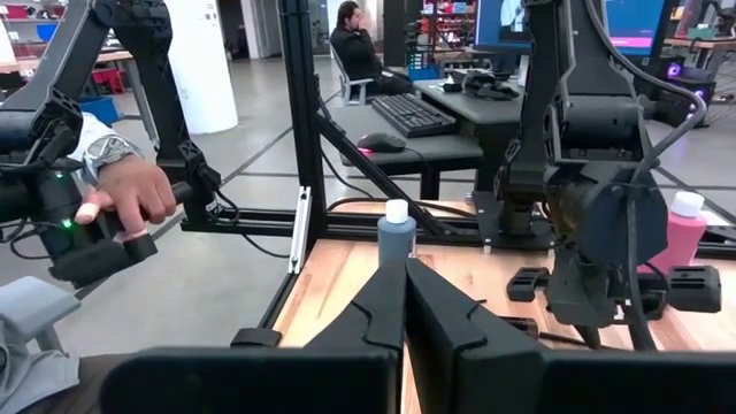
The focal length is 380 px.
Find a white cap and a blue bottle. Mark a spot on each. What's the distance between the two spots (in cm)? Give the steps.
White cap: at (688, 201), depth: about 45.5 cm
Blue bottle: at (397, 224), depth: about 46.7 cm
Gap in the image plane: about 35.8 cm
Depth gap = 46.7 - 45.5 = 1.2 cm
Straight-line distance = sqrt(gap in the image plane^2 + depth gap^2) = sqrt(35.8^2 + 1.2^2) = 35.8 cm
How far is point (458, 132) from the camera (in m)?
1.02
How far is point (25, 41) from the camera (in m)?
2.92
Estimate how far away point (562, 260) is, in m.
0.36
